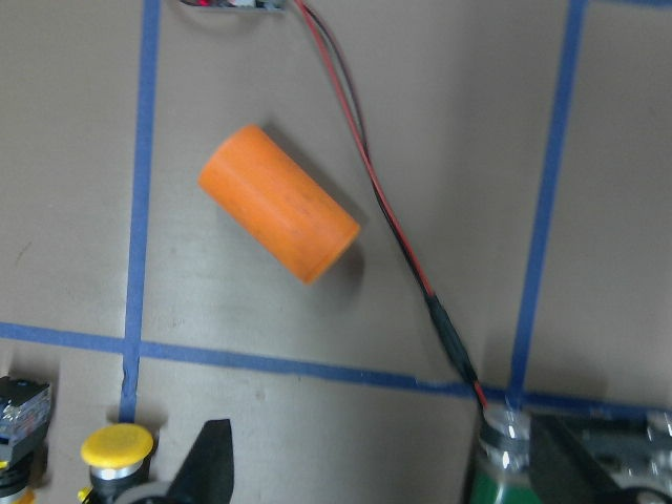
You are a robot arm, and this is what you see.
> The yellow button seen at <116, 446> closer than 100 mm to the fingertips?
No
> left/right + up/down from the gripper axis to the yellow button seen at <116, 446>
Left by 142 mm / down by 67 mm
